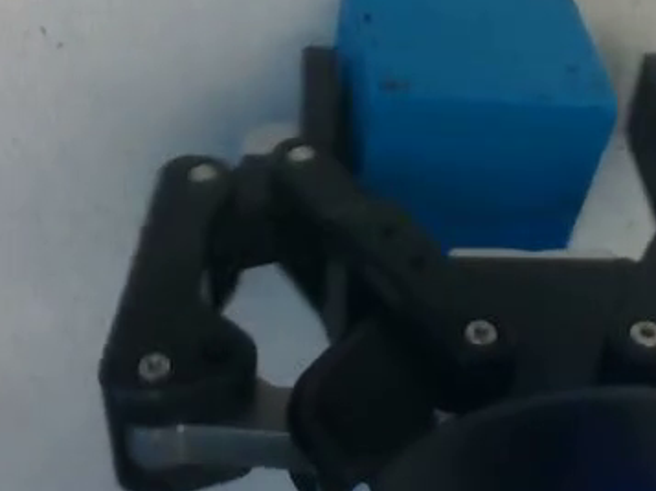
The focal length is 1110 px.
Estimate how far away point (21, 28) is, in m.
0.248
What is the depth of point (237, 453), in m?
0.150
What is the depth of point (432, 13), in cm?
23.2
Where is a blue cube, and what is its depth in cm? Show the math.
Pixel: (482, 96)
Edge pixels: (349, 99), (615, 120)
Size in the image = √((615 − 349)² + (120 − 99)²) = 267 px
Real size ≈ 5.2 cm
Distance = focal length × real size / size in the image = 1110 × 5.2 / 267 = 21.6 cm
